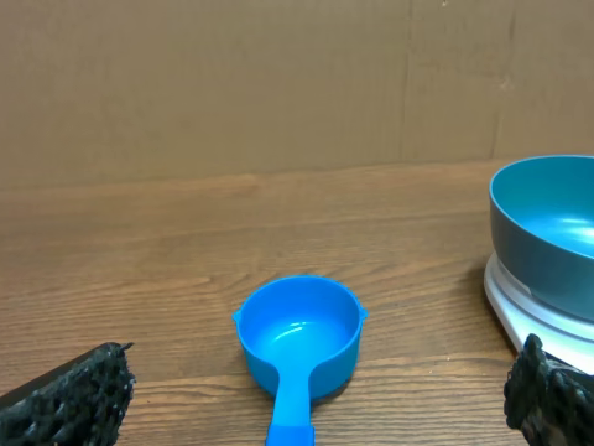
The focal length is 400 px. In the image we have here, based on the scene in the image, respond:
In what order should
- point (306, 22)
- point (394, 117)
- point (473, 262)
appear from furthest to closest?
point (394, 117) → point (306, 22) → point (473, 262)

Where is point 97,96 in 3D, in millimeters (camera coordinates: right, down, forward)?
(-269, -172, 564)

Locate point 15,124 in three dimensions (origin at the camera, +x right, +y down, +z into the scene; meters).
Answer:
(-0.388, -0.136, 0.582)

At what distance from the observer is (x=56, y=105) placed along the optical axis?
0.570 meters

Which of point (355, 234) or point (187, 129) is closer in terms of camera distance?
point (355, 234)

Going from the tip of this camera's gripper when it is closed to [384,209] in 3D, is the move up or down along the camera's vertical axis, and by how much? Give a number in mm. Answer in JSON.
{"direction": "up", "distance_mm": 50}

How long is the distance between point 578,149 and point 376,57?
36.7 centimetres

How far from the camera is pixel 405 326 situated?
32.3 centimetres

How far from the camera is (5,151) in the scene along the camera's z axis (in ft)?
1.973

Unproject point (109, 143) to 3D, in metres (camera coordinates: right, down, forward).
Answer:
(-0.268, -0.115, 0.598)

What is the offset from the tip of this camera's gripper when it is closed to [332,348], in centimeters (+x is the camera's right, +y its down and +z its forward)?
(2.1, 6.0, 20.5)

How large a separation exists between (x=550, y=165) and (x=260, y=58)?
0.379m

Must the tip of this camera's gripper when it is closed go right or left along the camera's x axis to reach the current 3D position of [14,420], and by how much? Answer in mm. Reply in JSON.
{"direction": "left", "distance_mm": 51}

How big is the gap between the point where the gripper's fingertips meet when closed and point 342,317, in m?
0.211

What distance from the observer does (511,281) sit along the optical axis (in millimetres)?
300

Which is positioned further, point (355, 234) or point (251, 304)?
point (355, 234)

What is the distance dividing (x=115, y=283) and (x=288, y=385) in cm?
25.0

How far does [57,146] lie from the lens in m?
0.599

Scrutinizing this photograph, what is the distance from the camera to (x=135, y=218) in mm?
520

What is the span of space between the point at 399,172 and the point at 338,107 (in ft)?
0.423

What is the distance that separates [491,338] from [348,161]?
37.2cm

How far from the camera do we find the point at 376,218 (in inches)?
18.59

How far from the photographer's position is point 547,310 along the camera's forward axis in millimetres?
273

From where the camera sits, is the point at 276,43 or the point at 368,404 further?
the point at 276,43

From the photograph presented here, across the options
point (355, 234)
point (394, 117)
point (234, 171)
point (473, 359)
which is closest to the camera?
point (473, 359)

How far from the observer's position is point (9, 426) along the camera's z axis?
0.214 ft

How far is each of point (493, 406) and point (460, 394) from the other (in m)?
0.021
